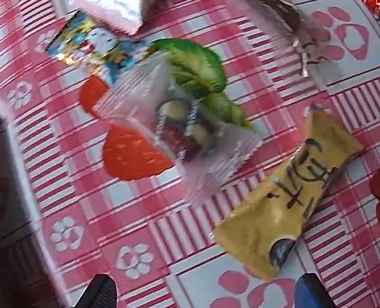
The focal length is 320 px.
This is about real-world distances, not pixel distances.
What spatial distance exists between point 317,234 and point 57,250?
146mm

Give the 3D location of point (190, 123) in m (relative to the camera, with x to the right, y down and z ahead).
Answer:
(0.000, -0.016, 0.160)

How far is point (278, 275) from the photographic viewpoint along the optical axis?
0.16 meters

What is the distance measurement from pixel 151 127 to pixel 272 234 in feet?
0.27

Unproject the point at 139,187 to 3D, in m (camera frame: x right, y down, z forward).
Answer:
(-0.027, 0.018, 0.168)

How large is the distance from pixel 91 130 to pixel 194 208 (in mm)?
74

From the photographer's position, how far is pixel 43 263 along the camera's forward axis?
0.16m

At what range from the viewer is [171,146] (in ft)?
0.52

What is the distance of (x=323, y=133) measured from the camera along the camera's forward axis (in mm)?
162

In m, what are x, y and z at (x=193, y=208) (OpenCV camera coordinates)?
(0.002, 0.029, 0.165)

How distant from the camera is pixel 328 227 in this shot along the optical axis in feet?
0.53

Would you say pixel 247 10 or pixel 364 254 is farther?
pixel 247 10

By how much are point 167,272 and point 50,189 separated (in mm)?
82

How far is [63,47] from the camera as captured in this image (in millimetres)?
187

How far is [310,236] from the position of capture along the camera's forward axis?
16.0 centimetres

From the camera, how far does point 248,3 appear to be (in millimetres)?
191

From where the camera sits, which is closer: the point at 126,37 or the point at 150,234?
the point at 150,234

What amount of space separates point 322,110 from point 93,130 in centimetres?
12.9

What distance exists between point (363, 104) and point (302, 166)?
65 millimetres

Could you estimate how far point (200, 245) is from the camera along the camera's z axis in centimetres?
16.1
